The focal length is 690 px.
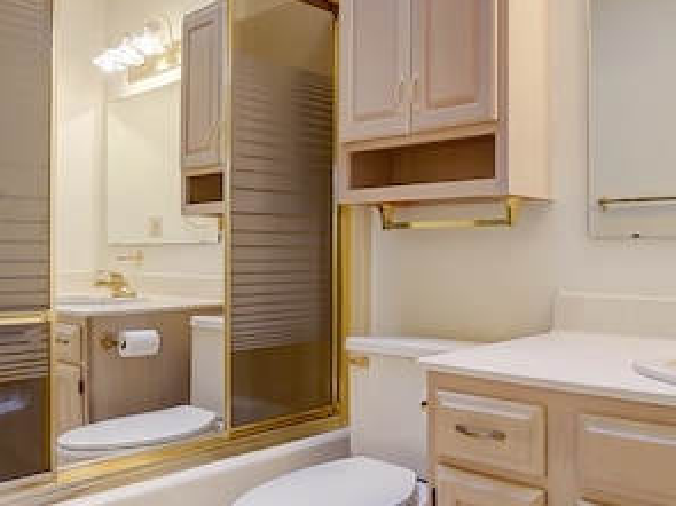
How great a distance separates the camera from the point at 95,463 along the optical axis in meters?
2.01

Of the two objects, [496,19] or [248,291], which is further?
[248,291]

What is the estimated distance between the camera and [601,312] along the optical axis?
1.74 m

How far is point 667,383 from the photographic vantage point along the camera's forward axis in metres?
1.16

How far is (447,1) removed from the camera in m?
1.84

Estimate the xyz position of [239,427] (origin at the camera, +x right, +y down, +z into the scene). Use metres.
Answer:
(-0.30, 0.57, 2.35)

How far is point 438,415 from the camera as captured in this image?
1486mm

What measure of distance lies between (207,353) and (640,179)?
150cm

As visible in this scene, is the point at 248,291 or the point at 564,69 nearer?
the point at 564,69

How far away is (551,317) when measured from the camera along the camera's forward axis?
1.89m

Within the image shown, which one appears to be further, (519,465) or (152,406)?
(152,406)

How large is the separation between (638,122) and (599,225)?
290 millimetres

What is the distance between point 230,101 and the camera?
2373 mm

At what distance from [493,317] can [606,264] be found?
408 mm

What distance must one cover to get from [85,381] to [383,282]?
0.96m

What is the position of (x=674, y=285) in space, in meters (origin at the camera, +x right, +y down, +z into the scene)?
(0.86, 0.08, 1.63)

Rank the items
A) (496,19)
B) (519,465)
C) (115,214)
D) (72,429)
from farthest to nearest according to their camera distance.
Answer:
(115,214) > (72,429) > (496,19) > (519,465)

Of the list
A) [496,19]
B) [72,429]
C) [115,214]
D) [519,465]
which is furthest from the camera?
[115,214]

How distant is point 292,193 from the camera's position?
8.14 feet

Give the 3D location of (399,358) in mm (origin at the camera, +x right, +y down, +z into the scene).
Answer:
(196, 315, 2067)

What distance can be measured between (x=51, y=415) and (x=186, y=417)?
51cm

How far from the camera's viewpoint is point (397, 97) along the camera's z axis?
6.42ft

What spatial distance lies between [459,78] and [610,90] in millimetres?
408
